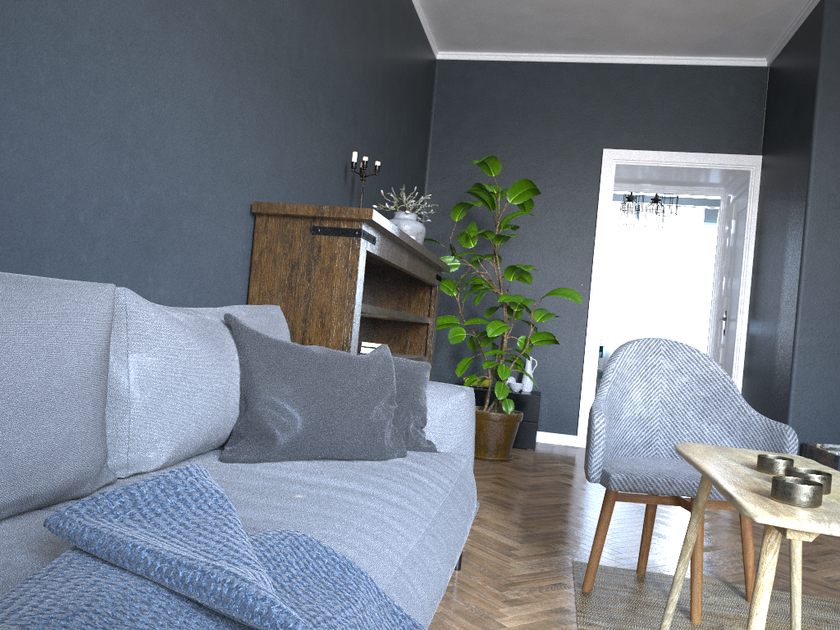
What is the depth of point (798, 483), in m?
1.244
